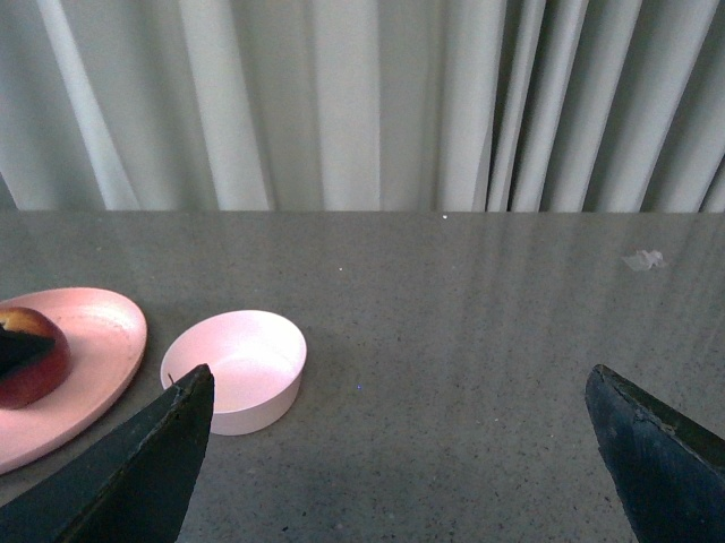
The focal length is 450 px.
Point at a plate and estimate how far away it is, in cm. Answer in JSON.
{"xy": [102, 322], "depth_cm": 47.9}
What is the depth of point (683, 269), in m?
0.575
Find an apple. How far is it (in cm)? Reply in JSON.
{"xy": [49, 367], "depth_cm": 38.9}
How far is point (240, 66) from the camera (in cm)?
60.9
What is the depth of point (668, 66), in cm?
57.4
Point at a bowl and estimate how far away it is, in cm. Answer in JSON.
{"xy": [253, 351], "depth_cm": 43.6}
